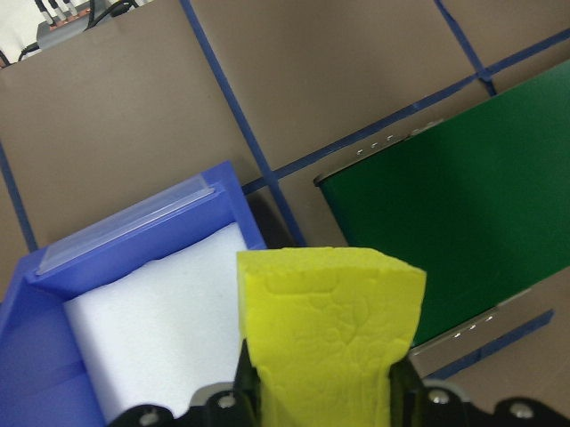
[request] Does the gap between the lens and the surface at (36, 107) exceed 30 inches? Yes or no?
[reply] No.
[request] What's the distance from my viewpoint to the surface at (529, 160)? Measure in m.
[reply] 0.332 meters.
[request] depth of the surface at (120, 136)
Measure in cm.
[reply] 42.1 centimeters.
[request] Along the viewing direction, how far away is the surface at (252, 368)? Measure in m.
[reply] 0.128 meters.
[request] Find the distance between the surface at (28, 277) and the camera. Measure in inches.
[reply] 13.0 inches.
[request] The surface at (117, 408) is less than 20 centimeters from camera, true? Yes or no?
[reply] No.
